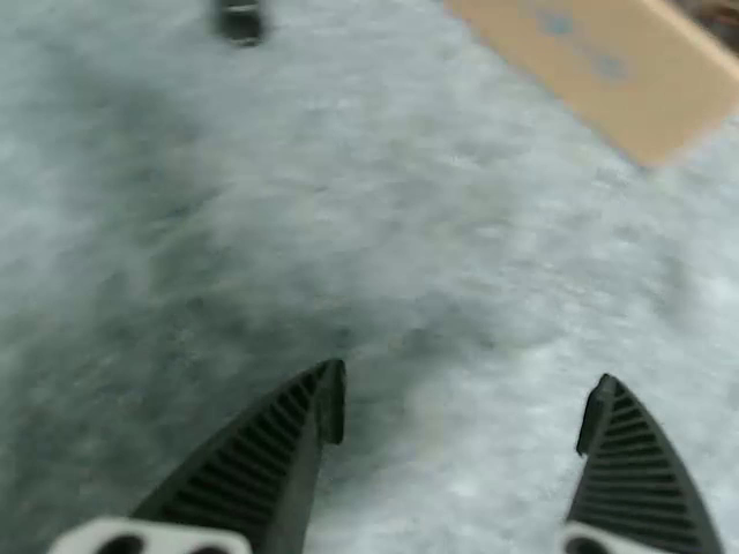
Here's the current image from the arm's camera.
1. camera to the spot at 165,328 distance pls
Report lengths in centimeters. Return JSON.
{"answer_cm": 13.9}
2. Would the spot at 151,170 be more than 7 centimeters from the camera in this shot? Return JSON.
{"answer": true}
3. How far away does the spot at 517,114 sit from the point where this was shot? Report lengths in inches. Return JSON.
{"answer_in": 7.3}
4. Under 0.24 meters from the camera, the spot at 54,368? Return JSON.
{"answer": true}
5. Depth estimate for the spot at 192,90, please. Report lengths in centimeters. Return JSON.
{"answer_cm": 16.0}
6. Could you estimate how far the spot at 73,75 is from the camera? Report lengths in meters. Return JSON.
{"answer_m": 0.153}
